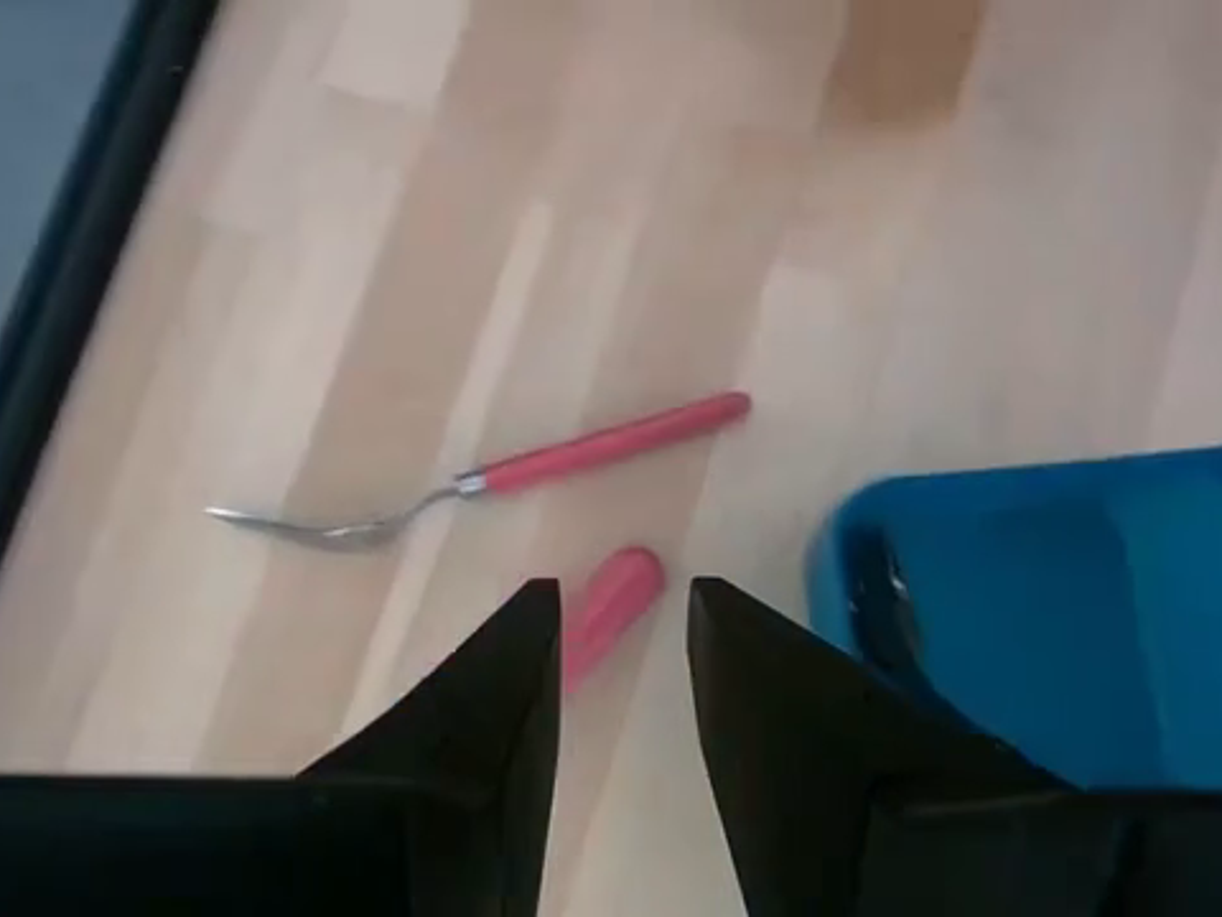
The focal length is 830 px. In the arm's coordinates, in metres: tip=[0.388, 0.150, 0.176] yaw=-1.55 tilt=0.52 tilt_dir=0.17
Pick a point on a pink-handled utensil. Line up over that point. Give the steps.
Pink-handled utensil: pixel (703, 416)
Going straight down, the gripper lands at: (620, 609)
Offset right in the picture ~ 0.030 m
Offset up in the picture ~ 0.065 m
Picture right, in the arm's axes = (cos(yaw), sin(yaw)) = (cos(-1.55), sin(-1.55)) = (0.021, -1.000)
Picture up, in the arm's axes = (-sin(yaw), cos(yaw)) = (1.000, 0.021)
Move = offset right * picture right + offset up * picture up = 0.030 * (0.021, -1.000) + 0.065 * (1.000, 0.021) = (0.066, -0.029) m
New position = tip + move = (0.388, 0.150) + (0.066, -0.029) = (0.454, 0.121) m
Distance to move = sqrt(0.066**2 + (-0.029)**2) = 0.072 m
Lined up already (within 0.02 m)? 0.072 >= 0.02, so no
